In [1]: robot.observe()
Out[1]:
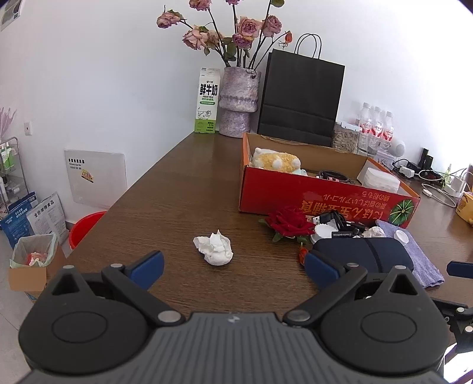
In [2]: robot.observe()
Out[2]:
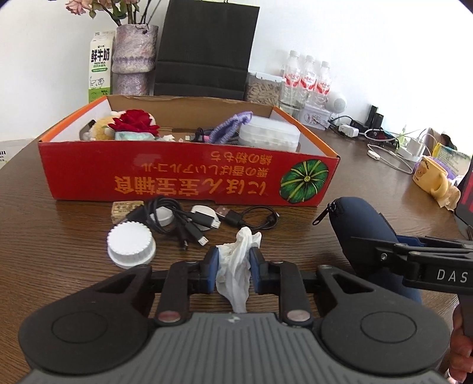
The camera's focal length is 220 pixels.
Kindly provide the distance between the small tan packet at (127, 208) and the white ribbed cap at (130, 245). Close to 50 mm.
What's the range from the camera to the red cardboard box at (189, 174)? Looks like 202 mm.
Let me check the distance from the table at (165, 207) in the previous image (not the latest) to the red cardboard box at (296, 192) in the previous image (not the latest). It's about 187 mm.
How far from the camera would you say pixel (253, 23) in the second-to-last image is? Estimated at 463 mm.
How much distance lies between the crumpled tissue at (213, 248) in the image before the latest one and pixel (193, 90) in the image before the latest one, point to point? Estimated: 718 mm.
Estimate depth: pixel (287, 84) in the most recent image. That's 574 mm.
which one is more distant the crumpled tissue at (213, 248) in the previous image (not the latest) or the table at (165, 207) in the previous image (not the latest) The table is further.
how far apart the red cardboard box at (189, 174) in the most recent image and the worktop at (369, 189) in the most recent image About 320 mm.
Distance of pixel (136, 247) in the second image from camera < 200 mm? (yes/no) Yes
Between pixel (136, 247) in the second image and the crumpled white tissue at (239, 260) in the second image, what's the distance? Around 79 mm, point to point.
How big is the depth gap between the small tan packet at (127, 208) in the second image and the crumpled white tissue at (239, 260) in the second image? 57 mm behind.
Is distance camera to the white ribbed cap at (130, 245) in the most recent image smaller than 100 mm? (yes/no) No
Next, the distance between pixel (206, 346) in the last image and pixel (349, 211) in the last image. approx 158 mm
